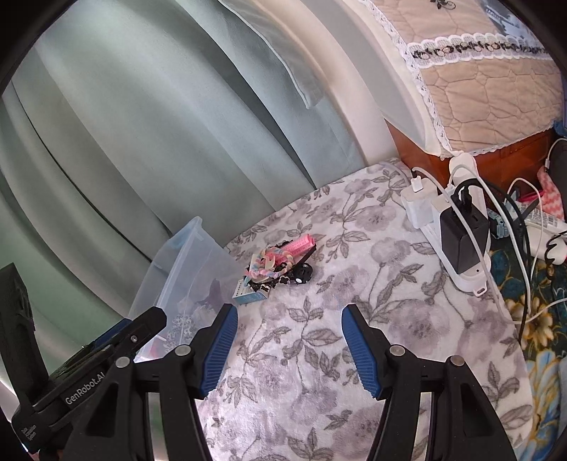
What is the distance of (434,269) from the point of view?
23.1 centimetres

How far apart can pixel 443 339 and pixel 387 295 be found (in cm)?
9.7

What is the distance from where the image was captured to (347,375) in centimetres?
22.2

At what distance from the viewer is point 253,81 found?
0.297m

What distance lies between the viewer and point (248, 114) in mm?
344

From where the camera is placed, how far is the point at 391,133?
394 mm

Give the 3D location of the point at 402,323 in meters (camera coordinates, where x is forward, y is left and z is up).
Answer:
(0.220, -0.135, -0.087)

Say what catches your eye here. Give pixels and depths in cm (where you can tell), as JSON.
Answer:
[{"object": "pink roller", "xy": [299, 244], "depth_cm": 38.5}, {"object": "white power strip", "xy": [464, 279], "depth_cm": 17.9}, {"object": "quilted cover", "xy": [478, 70]}, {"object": "pastel braided band", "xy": [263, 268]}, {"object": "small blue box", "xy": [250, 294], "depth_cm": 39.5}]

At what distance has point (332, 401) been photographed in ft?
0.688

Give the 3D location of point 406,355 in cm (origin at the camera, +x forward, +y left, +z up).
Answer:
(7.0, -4.7, -4.1)

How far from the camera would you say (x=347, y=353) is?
241mm

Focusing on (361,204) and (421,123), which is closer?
(421,123)

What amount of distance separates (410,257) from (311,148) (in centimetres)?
29.2

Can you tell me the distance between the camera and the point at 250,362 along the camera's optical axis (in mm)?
320

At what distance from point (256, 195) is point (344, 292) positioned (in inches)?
12.99

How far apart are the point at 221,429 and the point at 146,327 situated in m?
0.271

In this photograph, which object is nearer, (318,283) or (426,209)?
(426,209)

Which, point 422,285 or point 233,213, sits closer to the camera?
point 422,285
